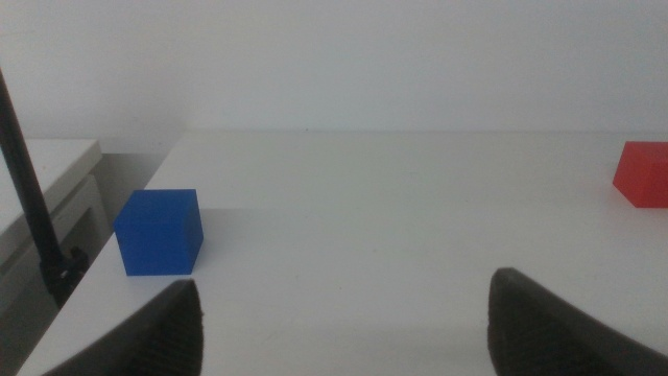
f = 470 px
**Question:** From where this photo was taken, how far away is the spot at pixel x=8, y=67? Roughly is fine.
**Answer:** 61 cm.

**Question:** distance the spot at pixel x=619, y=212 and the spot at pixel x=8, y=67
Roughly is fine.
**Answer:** 74 cm.

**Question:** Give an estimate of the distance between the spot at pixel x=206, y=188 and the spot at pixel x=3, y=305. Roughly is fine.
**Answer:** 21 cm.

